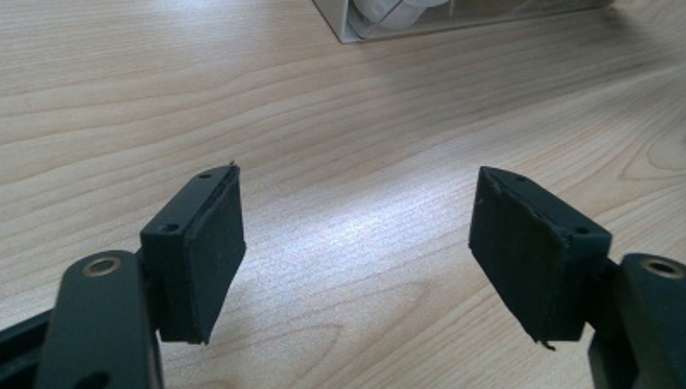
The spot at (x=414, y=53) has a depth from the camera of 22 centimeters.
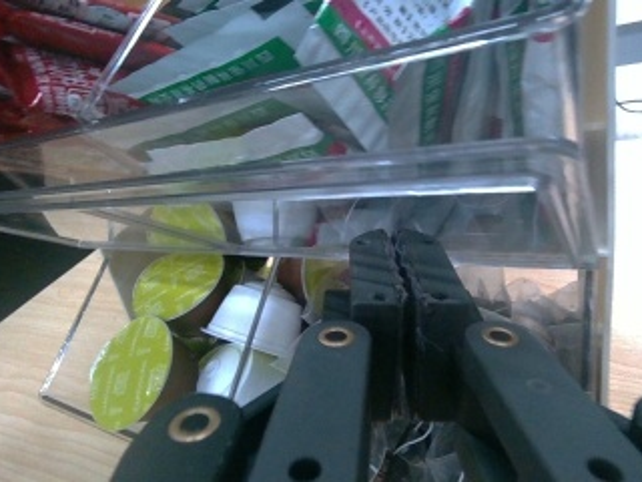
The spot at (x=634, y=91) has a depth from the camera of 161 centimeters.
